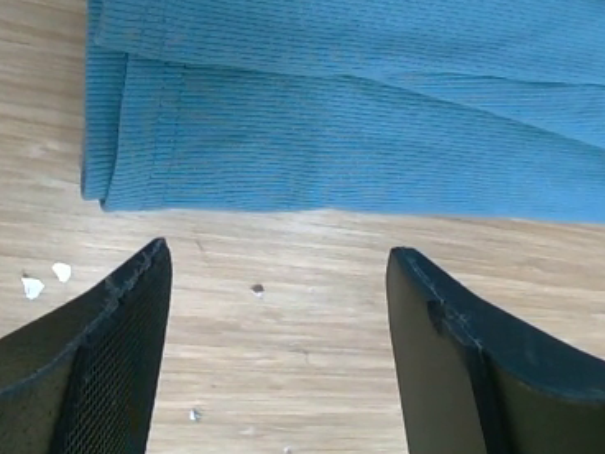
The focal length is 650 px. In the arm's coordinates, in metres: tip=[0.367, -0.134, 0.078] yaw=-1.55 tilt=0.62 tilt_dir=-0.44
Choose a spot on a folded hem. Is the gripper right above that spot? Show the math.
Folded hem: at (265, 109)
Going straight down, the gripper lands at: (232, 185)
Offset right in the image: about 0.011 m
Offset up in the image: about 0.022 m
Image right, in the arm's axes = (cos(yaw), sin(yaw)) = (cos(-1.55), sin(-1.55)) = (0.021, -1.000)
Image up, in the arm's axes = (-sin(yaw), cos(yaw)) = (1.000, 0.021)
Move = offset right * image right + offset up * image up = 0.011 * (0.021, -1.000) + 0.022 * (1.000, 0.021) = (0.022, -0.011) m
Target = tip + move = (0.367, -0.134) + (0.022, -0.011) = (0.389, -0.145) m
Distance to move = sqrt(0.022^2 + (-0.011)^2) = 0.025 m
Lined up (within 0.02 m)? 0.025 >= 0.02, so no
